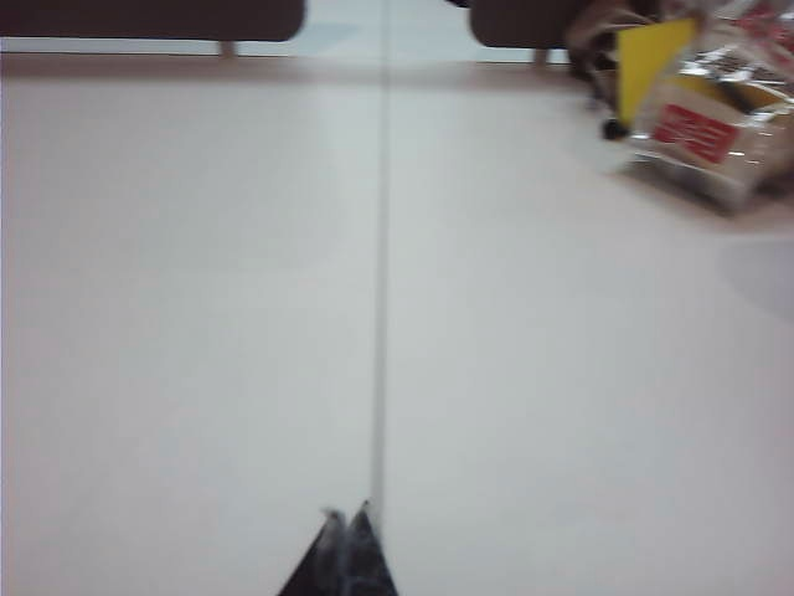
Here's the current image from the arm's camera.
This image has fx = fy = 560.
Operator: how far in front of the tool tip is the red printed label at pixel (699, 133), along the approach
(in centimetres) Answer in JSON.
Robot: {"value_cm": 37.0}
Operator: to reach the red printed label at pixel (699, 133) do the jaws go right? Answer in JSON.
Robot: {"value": true}
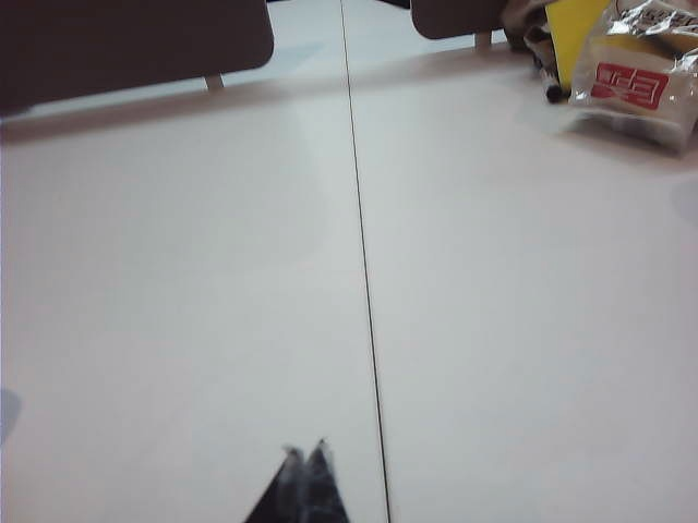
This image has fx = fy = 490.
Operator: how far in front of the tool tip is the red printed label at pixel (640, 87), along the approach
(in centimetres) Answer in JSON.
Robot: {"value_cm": 36.0}
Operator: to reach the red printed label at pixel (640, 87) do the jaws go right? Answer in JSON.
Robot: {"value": true}
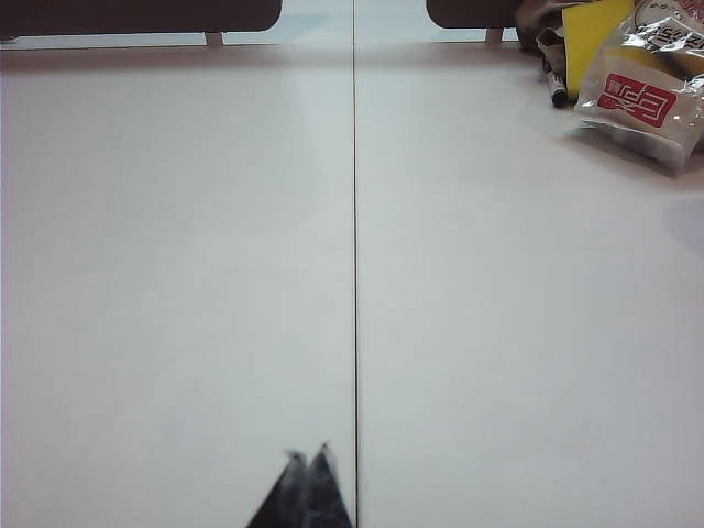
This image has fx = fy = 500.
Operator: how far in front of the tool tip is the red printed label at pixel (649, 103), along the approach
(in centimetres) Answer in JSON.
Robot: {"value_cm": 35.7}
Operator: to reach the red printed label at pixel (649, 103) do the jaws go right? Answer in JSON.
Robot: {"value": true}
